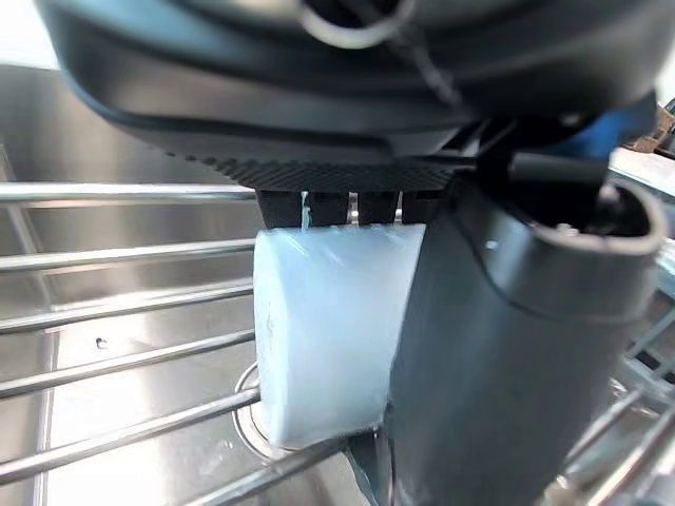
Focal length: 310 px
### How far into the scene is pixel 287,327, counting from the camera?
2.9 in

### Pixel 401,173 vs pixel 617,211, which is nearer the lens?
pixel 617,211

### Could you estimate how far pixel 392,427 is from the camera?
3.0 in

### Estimate the distance from the camera to pixel 321,268.
3.1 in

### Give the depth of pixel 268,400 relative to the camera.
3.5 in

